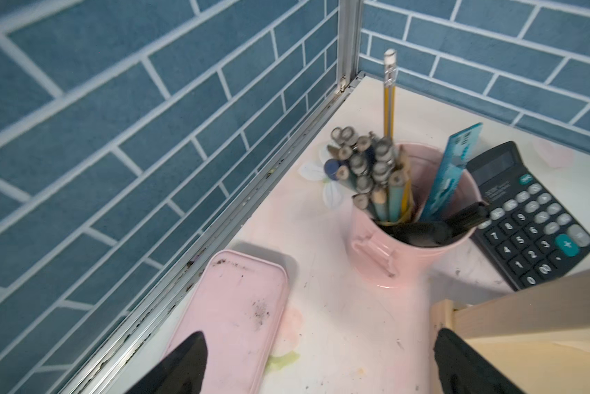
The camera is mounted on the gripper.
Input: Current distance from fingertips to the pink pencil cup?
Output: Around 0.101 m
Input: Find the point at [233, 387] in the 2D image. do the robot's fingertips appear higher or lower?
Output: Higher
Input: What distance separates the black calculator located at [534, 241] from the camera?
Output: Around 0.261 m
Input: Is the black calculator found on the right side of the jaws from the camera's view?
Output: Yep
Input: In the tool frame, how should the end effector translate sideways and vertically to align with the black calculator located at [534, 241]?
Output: 0.240 m to the right and 0.067 m down
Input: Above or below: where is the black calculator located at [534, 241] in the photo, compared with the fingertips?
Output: Above
